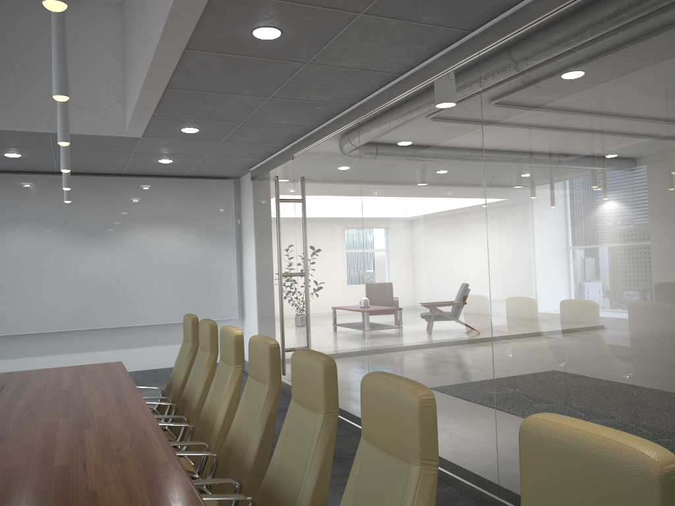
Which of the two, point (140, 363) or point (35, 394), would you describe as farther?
point (140, 363)

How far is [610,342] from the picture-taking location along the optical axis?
3.32 meters

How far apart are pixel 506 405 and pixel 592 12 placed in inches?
102

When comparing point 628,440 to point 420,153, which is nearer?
point 628,440

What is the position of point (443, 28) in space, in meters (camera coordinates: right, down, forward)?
(0.77, -1.62, 4.20)

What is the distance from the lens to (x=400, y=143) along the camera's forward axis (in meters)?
5.38

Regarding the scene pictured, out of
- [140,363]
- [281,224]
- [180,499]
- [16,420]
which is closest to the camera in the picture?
[180,499]

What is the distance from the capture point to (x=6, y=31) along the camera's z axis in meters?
6.42

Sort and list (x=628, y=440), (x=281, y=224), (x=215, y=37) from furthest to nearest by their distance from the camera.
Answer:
(x=281, y=224)
(x=215, y=37)
(x=628, y=440)

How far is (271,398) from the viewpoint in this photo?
11.0ft

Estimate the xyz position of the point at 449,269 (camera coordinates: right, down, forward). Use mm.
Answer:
(908, 136, 4721)

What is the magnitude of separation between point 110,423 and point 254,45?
2847mm

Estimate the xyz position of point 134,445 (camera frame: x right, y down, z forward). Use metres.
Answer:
(-1.09, 1.03, 3.14)

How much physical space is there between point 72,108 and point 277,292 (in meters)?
3.71

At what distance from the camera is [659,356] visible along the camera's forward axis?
305 cm

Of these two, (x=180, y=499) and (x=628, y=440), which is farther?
(x=180, y=499)

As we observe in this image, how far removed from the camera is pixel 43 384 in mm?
5055

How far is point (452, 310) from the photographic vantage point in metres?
4.70

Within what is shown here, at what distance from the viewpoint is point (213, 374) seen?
4.78 metres

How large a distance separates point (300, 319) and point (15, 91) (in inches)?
169

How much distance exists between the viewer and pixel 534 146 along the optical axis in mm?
3826

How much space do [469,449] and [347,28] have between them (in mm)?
3287

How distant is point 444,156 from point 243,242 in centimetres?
630
